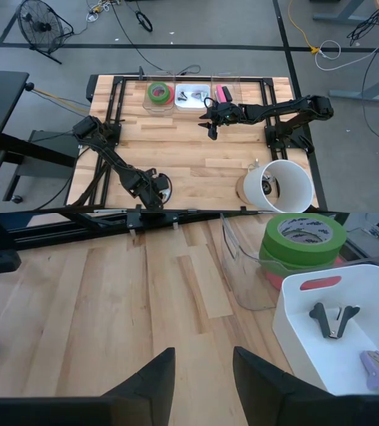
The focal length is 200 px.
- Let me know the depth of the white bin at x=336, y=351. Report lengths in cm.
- The camera sees the white bin at x=336, y=351 at a depth of 27.6 cm.
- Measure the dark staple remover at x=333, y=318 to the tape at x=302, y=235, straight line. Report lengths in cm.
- The vector from the dark staple remover at x=333, y=318 to the tape at x=302, y=235 has a length of 16.4 cm.
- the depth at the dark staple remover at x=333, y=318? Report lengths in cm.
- From the lens, the dark staple remover at x=333, y=318 is about 29.6 cm away.
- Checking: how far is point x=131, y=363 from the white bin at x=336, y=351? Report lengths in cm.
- Point x=131, y=363 and the white bin at x=336, y=351 are 28.6 cm apart.
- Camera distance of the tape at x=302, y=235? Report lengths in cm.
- In this image, the depth of the tape at x=302, y=235 is roughly 36.2 cm.
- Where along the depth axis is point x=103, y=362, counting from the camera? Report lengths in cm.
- The range from the camera to point x=103, y=362 is 29.0 cm.
